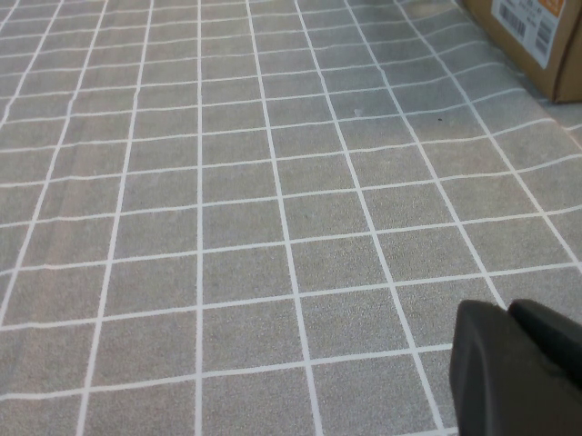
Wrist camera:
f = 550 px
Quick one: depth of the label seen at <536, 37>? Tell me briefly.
The camera is 393 millimetres from the label seen at <536, 37>.
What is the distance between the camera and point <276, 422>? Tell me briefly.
I'd say 224 millimetres.
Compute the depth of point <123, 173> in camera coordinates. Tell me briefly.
Maybe 351 millimetres.
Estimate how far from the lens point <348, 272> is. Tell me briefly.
About 281 millimetres from the camera.
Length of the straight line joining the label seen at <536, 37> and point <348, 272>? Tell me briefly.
Roughly 242 millimetres.
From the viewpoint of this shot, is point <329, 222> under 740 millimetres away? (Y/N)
Y
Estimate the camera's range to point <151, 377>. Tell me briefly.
241 millimetres or so.
